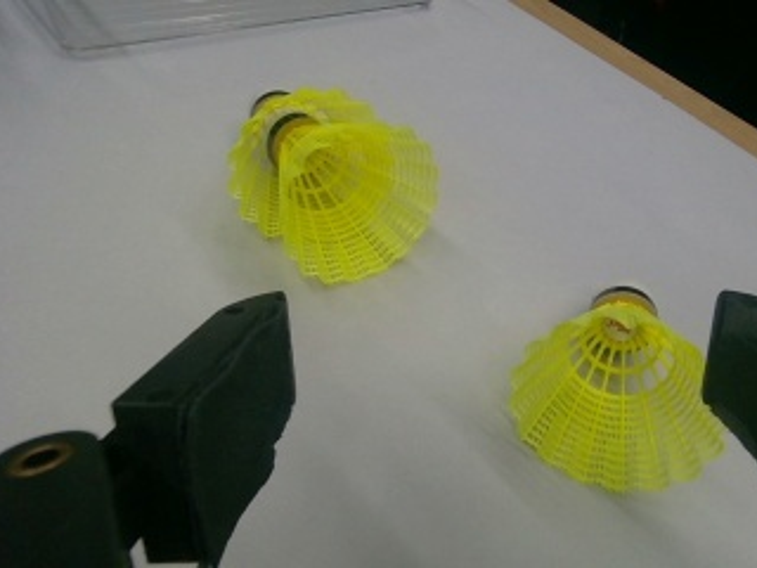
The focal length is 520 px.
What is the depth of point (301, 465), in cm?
15.5
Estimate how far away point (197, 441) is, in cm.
6.1
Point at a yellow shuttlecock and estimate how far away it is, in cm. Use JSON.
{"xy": [334, 171], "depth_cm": 22.2}
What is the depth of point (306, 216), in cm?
20.9
